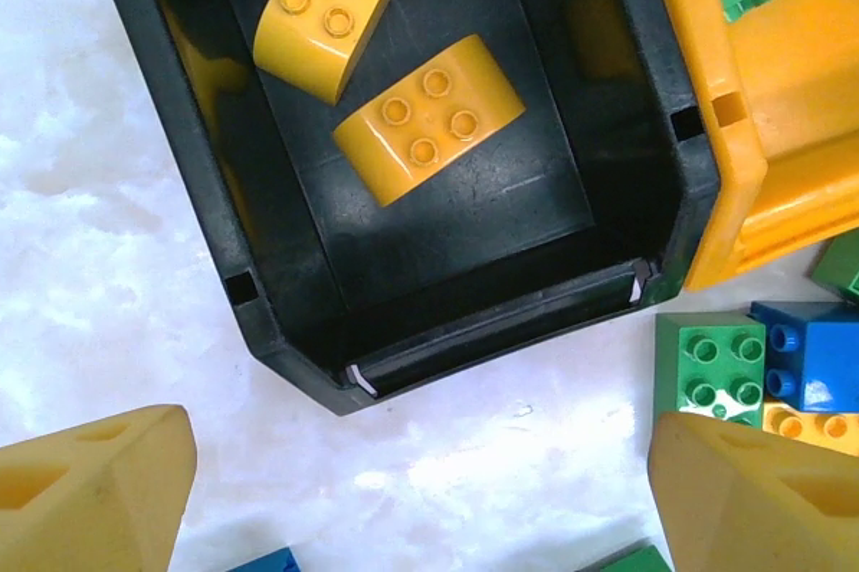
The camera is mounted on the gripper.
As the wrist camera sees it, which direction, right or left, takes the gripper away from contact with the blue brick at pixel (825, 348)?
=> left
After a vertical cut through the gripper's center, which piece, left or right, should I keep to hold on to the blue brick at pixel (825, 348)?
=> right
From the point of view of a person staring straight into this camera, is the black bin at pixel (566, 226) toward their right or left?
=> left
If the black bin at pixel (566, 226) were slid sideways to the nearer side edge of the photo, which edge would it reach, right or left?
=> right
